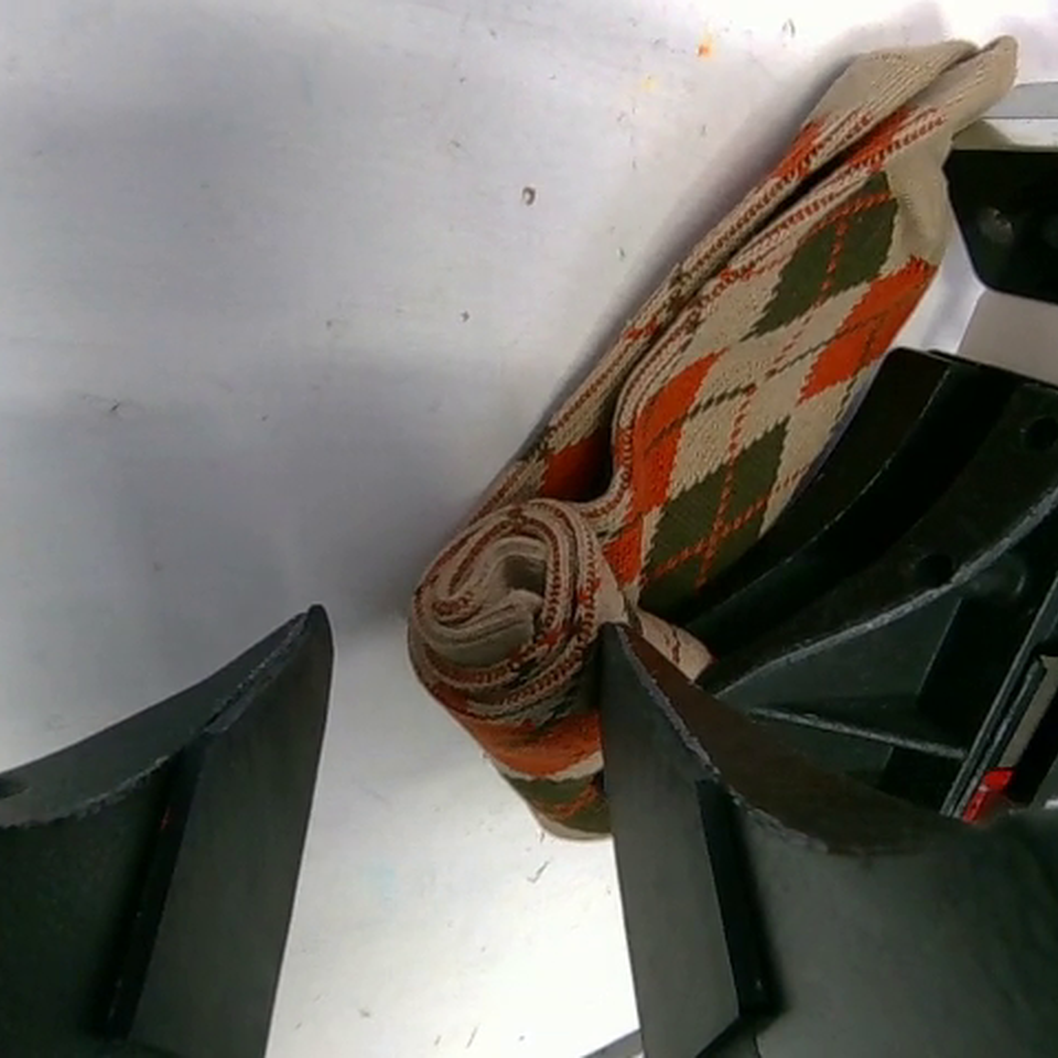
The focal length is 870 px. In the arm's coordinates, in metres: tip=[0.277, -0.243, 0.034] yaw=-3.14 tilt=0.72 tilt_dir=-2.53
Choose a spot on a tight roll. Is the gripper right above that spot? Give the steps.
Tight roll: pixel (519, 613)
Going straight down, the gripper lands at: (462, 637)
Offset right in the picture ≈ 0.008 m
Offset up in the picture ≈ 0.005 m
Picture right, in the arm's axes = (cos(yaw), sin(yaw)) = (cos(-3.14), sin(-3.14)) = (-1.000, -0.002)
Picture up, in the arm's axes = (-sin(yaw), cos(yaw)) = (0.002, -1.000)
Move = offset right × picture right + offset up × picture up = 0.008 × (-1.000, -0.002) + 0.005 × (0.002, -1.000) = (-0.008, -0.005) m
Goal = tip + move = (0.277, -0.243) + (-0.008, -0.005) = (0.269, -0.248) m
Length of the move = √((-0.008)² + (-0.005)²) = 0.009 m
Lined up (within 0.02 m)? 0.009 < 0.02, so yes
